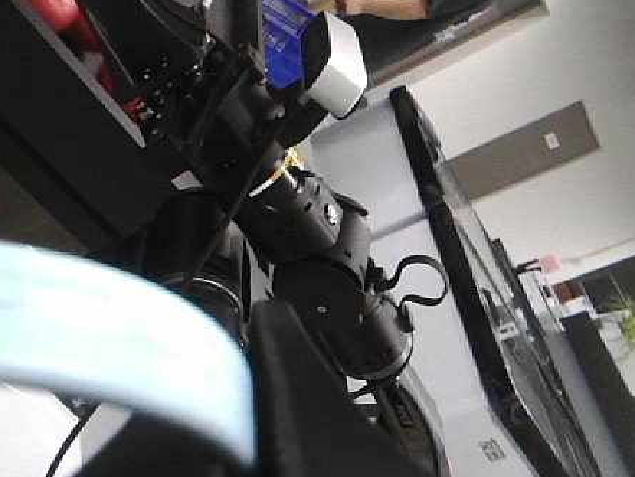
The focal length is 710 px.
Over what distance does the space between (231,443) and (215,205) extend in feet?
1.161

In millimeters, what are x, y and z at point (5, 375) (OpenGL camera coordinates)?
(-31, -14, -69)

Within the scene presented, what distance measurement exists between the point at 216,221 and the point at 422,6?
2393mm

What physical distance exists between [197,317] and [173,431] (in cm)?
1.7

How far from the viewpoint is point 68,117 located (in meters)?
0.723

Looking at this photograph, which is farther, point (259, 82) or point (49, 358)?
point (259, 82)

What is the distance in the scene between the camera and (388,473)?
0.242 ft

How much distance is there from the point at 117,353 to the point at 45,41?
2.183ft

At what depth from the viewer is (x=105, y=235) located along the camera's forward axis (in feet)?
2.795

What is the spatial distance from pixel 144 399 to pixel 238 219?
0.330 meters

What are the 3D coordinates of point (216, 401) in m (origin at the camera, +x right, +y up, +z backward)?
(-0.012, -0.019, -0.085)

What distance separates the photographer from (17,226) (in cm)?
95.2

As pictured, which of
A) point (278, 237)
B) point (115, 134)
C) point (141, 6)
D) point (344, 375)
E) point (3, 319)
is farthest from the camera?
point (115, 134)

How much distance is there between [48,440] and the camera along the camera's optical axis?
673mm

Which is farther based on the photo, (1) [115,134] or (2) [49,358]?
(1) [115,134]

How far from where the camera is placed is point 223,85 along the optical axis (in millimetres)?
365

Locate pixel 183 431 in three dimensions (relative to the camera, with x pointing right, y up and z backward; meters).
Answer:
(-0.015, -0.021, -0.079)

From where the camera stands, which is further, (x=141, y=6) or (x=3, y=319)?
(x=141, y=6)

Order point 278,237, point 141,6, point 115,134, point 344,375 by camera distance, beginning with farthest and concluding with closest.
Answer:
1. point 115,134
2. point 344,375
3. point 278,237
4. point 141,6

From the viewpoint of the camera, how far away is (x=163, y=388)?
0.082 meters

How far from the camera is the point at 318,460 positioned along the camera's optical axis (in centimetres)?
7.5

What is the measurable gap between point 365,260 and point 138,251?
140 millimetres

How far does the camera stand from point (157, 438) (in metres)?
0.078
